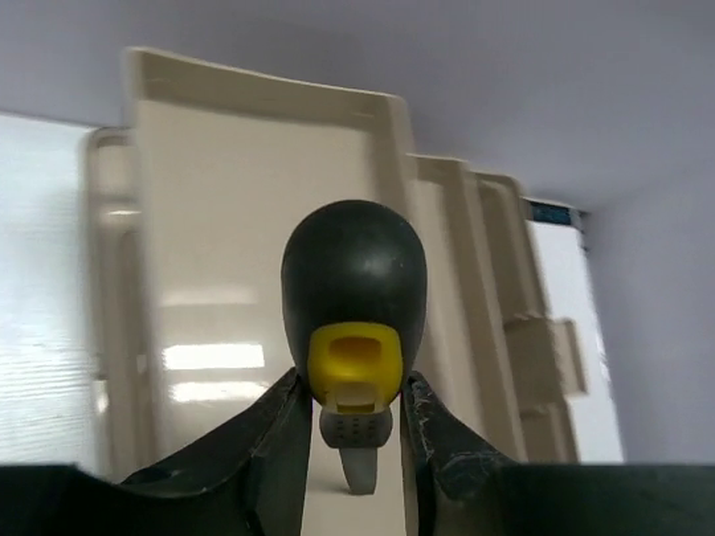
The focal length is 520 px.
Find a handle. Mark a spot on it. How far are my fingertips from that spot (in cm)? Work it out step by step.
Where the fingertips would meet: pixel (356, 381), depth ≈ 14.9 cm
Handle: pixel (352, 298), depth ≈ 11.1 cm
Ahead = object depth - fingertip depth = 11.1 - 14.9 = -3.8 cm
Right of the fingertips ≈ 0.1 cm
Down from the fingertips ≈ -2.2 cm
Distance = √(ahead² + right² + down²) = √((-3.8)² + 0.1² + (-2.2)²) = 4.4 cm
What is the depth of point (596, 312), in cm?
85.0
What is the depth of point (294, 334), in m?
0.121
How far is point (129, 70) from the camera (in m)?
0.264
